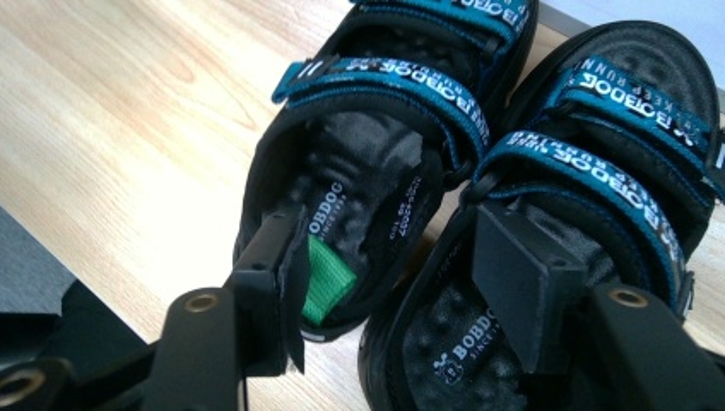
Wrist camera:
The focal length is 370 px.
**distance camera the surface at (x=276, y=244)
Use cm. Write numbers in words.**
eight centimetres

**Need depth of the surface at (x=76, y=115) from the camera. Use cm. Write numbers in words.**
twenty-two centimetres

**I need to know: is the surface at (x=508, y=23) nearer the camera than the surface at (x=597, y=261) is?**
nope

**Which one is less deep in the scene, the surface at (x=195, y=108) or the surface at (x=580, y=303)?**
the surface at (x=580, y=303)

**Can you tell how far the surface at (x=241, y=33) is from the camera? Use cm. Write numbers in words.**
twenty-one centimetres

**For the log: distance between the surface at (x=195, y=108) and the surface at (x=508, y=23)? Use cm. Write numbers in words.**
sixteen centimetres

